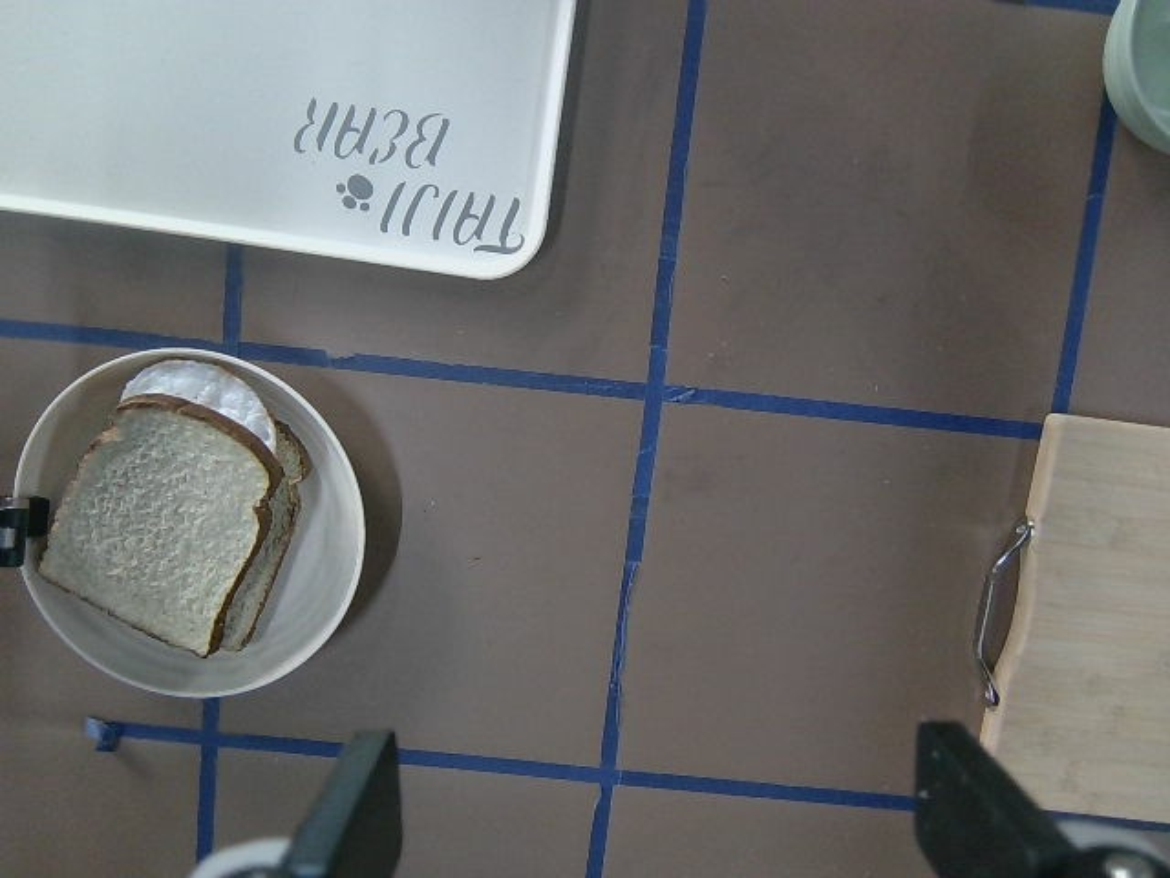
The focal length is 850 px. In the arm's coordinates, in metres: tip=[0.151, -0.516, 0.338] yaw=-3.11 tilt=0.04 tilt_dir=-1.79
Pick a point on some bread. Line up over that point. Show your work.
Bread: at (159, 531)
Spot straight below the gripper: (605, 496)
Error right in the image ≈ -0.241 m
Error up in the image ≈ -0.007 m
Image right, in the arm's axes = (cos(yaw), sin(yaw)) = (cos(-3.11), sin(-3.11)) = (-1.000, -0.032)
Image up, in the arm's axes = (-sin(yaw), cos(yaw)) = (0.032, -1.000)
Move = error right · image right + error up · image up = -0.241 · (-1.000, -0.032) + (-0.007) · (0.032, -1.000) = (0.241, 0.015) m
Target = tip + move = (0.151, -0.516) + (0.241, 0.015) = (0.392, -0.501) m
Length of the move = √(0.241² + 0.015²) = 0.241 m
Lined up before moving (within 0.02 m)? 0.241 ≥ 0.02, so no
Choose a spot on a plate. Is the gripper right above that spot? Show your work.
Plate: at (315, 586)
Spot straight below the gripper: (605, 496)
Error right in the image ≈ -0.170 m
Error up in the image ≈ -0.047 m
Image right, in the arm's axes = (cos(yaw), sin(yaw)) = (cos(-3.11), sin(-3.11)) = (-1.000, -0.032)
Image up, in the arm's axes = (-sin(yaw), cos(yaw)) = (0.032, -1.000)
Move = error right · image right + error up · image up = -0.170 · (-1.000, -0.032) + (-0.047) · (0.032, -1.000) = (0.168, 0.052) m
Target = tip + move = (0.151, -0.516) + (0.168, 0.052) = (0.319, -0.464) m
Length of the move = √(0.168² + 0.052²) = 0.176 m
Lined up (within 0.02 m)? 0.176 ≥ 0.02, so no
